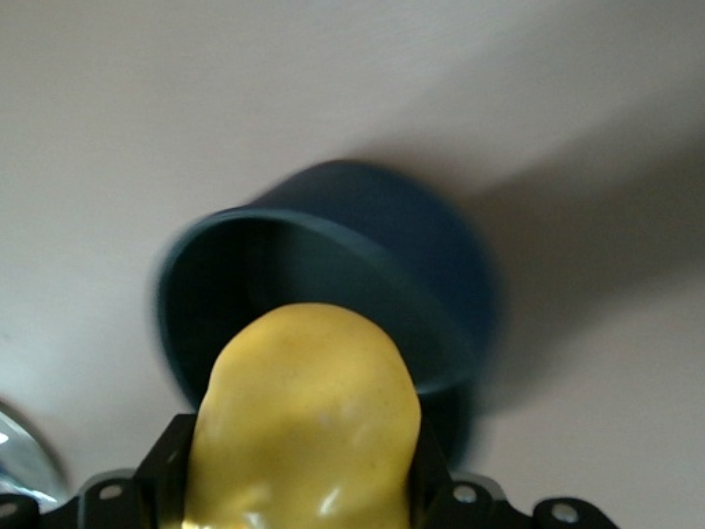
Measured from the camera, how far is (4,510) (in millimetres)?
105

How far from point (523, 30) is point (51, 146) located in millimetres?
322

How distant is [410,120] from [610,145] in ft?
0.29

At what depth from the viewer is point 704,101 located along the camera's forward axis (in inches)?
7.90

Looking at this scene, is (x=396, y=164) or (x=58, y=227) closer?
(x=396, y=164)

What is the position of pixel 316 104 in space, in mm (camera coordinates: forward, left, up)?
(268, 19, 82)

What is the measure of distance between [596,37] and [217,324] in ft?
0.77

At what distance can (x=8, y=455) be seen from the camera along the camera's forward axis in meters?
0.61

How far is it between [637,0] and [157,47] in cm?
23.8

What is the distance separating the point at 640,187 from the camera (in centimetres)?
22.4

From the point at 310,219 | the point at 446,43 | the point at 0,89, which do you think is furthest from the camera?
the point at 0,89

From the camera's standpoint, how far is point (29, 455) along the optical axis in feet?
1.91

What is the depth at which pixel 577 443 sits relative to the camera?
0.971 feet

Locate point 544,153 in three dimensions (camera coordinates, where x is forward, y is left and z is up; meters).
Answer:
(0.233, -0.085, 0.049)

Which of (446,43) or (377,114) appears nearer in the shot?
(446,43)

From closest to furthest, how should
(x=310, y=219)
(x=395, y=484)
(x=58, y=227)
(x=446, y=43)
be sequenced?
1. (x=395, y=484)
2. (x=310, y=219)
3. (x=446, y=43)
4. (x=58, y=227)

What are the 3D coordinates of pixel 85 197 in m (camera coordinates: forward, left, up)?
(0.373, 0.192, 0.048)

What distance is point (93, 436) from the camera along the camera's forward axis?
528mm

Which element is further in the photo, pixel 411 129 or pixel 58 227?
pixel 58 227

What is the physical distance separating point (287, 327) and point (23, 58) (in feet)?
1.05

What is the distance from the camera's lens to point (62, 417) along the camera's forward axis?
538mm

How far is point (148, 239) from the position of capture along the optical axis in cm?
36.5

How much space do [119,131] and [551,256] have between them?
269mm
